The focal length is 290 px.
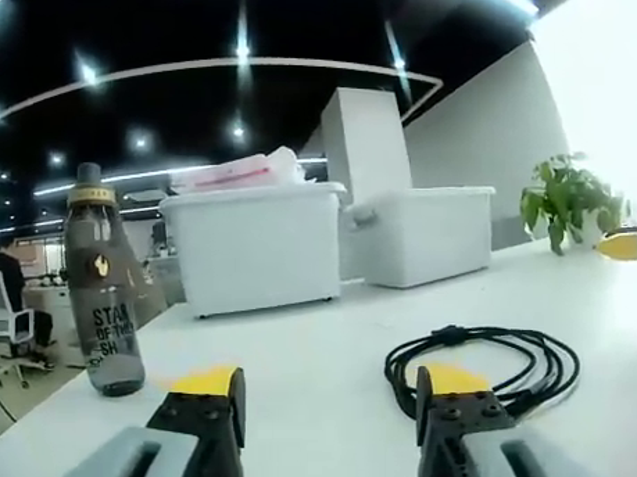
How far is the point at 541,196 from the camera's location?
2.436 feet

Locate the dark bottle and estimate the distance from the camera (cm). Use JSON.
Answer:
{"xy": [108, 301], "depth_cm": 23.0}

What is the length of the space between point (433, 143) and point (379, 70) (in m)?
1.459

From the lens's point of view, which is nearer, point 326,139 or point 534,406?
point 534,406

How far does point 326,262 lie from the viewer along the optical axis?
67.5 centimetres

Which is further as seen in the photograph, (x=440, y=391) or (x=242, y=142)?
(x=242, y=142)

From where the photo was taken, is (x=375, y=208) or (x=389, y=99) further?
(x=389, y=99)

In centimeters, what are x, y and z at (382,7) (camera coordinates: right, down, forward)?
(55.9, -210.2, 200.3)

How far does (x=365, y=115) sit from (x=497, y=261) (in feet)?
8.383

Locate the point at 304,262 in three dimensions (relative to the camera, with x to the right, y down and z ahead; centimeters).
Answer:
(-3.1, 5.5, 65.9)

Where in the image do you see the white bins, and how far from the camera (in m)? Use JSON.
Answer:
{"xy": [258, 247], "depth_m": 0.629}

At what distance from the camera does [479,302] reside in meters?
0.433

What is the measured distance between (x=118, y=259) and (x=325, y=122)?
3.541m

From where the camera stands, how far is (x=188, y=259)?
1.942 ft

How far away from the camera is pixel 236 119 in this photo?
12.510 feet

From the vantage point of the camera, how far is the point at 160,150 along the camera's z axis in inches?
161.49

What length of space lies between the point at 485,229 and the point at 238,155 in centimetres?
476.9

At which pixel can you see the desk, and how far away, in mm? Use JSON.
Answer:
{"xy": [324, 362], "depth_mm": 313}

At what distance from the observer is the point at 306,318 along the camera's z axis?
54.4 cm

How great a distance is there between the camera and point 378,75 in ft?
10.285
